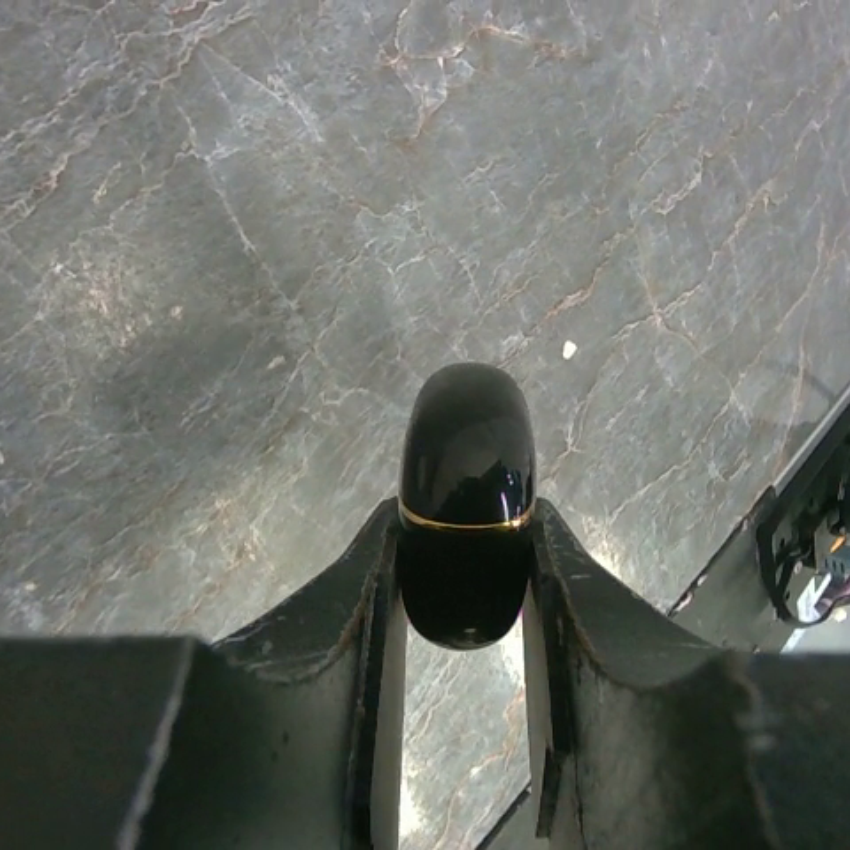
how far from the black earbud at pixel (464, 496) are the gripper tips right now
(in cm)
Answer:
about 4cm
